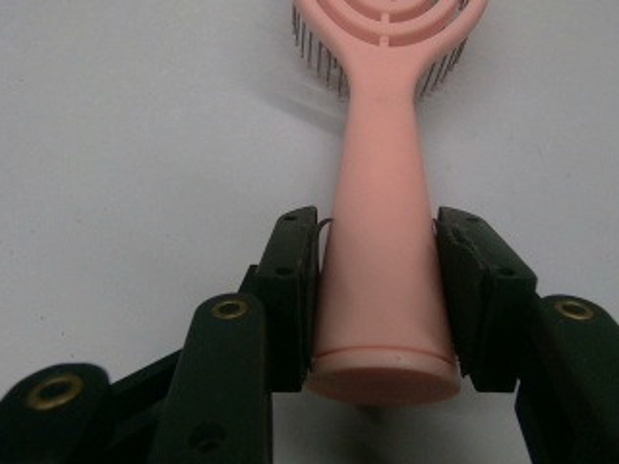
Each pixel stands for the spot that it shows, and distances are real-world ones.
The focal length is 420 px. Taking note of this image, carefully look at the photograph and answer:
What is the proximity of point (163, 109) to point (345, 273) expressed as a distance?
0.11 meters

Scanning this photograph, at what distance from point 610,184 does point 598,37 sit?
0.290 ft

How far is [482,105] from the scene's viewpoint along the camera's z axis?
6.16 inches

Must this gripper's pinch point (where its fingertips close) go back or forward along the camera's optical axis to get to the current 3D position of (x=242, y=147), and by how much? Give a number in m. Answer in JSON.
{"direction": "forward", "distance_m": 0.037}

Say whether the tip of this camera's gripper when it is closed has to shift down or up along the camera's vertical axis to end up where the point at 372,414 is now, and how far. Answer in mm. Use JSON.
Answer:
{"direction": "down", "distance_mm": 40}

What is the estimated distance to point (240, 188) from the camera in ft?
0.46

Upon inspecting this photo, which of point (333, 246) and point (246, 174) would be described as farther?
point (246, 174)

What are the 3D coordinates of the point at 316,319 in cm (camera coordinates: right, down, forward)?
(0.1, 1.7, 7.9)

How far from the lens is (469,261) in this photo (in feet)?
0.23

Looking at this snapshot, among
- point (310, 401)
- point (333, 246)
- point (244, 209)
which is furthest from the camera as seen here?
point (244, 209)

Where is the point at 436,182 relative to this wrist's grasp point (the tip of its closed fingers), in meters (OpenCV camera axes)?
(0.024, -0.023, 0.026)

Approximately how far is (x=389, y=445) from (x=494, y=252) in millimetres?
59

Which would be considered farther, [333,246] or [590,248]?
[590,248]

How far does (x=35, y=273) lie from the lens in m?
0.13

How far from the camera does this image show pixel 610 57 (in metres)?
0.17

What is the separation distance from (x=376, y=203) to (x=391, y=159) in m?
0.01

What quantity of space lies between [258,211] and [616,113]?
14.1cm

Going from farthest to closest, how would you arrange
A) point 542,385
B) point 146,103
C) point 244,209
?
1. point 146,103
2. point 244,209
3. point 542,385

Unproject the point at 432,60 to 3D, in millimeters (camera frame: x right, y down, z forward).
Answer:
(37, -52, 125)

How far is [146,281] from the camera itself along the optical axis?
0.403ft

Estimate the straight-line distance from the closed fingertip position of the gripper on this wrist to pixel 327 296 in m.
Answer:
0.04

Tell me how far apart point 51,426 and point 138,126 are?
0.412ft

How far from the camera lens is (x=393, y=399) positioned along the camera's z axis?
0.08 meters

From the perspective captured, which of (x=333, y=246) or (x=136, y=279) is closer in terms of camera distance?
(x=333, y=246)

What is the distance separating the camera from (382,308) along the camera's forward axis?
7.3cm

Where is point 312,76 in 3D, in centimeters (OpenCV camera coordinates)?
(0.1, -6.2, 16.7)

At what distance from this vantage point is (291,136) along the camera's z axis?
15.0 centimetres
